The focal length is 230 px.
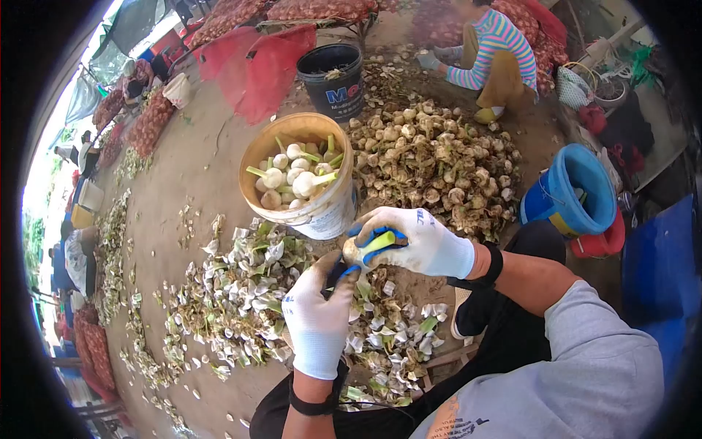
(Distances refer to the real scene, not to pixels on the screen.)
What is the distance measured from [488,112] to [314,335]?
130.6 cm

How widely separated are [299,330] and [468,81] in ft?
3.924

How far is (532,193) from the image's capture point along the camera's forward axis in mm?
748

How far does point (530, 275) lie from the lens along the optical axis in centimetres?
25.7

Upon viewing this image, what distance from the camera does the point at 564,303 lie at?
0.702 ft

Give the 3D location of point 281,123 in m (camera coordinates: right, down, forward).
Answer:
(-0.269, -0.319, 0.621)

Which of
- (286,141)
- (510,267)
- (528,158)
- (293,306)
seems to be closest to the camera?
(293,306)

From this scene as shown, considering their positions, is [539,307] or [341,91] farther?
[341,91]

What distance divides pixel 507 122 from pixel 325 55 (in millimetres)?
1063

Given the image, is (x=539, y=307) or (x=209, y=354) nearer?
(x=539, y=307)

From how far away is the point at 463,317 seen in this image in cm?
61.0

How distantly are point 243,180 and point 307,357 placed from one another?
0.513 m

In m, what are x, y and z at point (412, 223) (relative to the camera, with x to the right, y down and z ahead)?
(0.051, -0.002, 0.255)

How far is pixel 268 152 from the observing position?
631 mm

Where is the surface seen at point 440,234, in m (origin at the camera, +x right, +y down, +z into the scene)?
(0.088, 0.011, 0.263)

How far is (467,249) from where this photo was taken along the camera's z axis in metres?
0.277

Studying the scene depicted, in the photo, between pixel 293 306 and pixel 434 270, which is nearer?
pixel 293 306

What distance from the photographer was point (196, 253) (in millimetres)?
914

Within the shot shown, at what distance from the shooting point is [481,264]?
271 mm

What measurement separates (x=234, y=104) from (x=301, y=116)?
98.0 cm

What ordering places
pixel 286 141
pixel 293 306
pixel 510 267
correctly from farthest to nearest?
pixel 286 141 → pixel 510 267 → pixel 293 306

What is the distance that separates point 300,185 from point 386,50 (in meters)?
1.406

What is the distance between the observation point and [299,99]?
1.168m
